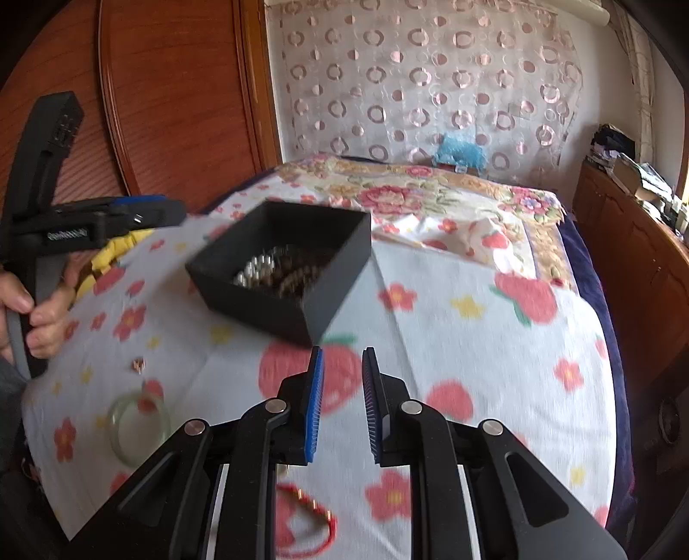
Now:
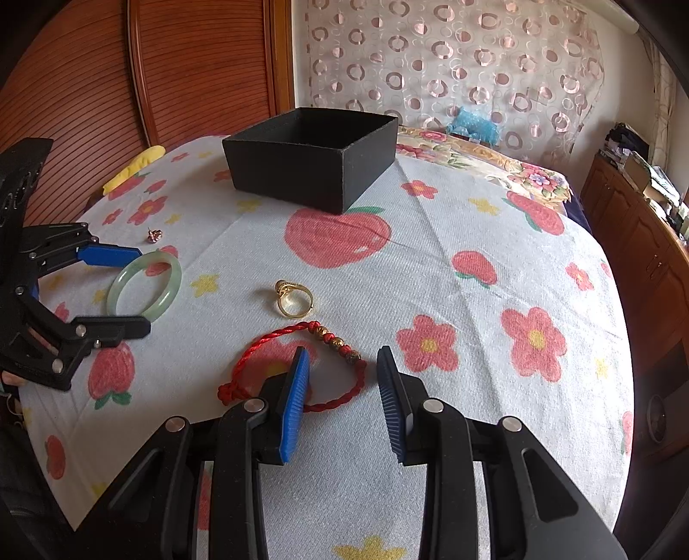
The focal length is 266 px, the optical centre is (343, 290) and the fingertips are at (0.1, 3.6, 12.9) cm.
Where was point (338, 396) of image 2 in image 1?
[312, 547]
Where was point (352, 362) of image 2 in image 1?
[325, 518]
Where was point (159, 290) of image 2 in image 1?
[154, 432]
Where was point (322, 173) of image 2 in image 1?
[286, 320]
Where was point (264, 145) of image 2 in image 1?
[228, 286]
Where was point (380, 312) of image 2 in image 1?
[350, 470]
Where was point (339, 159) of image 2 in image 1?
[299, 311]
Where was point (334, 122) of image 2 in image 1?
[303, 221]
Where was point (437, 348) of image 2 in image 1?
[402, 498]
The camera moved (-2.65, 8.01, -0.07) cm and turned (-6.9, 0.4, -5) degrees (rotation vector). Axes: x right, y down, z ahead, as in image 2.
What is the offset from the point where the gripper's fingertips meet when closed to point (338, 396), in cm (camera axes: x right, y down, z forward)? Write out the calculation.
In image 1: (312, 547)
Lens distortion: too large to triangulate
Estimated depth ≈ 11.8 cm
Right of the camera ≈ -0.2 cm
Down from the camera ≈ 5.0 cm
Offset = (right, down, depth) − fingertips = (-0.2, 5.0, 11.8) − (0.1, 3.6, 12.9) = (-0.3, 1.4, -1.1) cm
Between the fingers? maybe
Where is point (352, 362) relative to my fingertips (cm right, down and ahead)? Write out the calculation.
In image 1: (325, 518)
Lens distortion: too large to triangulate
Estimated depth ≈ 12.8 cm
Right of the camera = (x − centre x) × depth / focal length = (352 − 343) × 12.8 / 266 = 0.4 cm
Down from the camera = (y − centre y) × depth / focal length = (362 − 290) × 12.8 / 266 = 3.5 cm
Offset = (right, down, depth) − fingertips = (0.4, 3.5, 12.8) − (0.1, 3.6, 12.9) = (0.3, -0.1, -0.1) cm
Between the fingers? yes
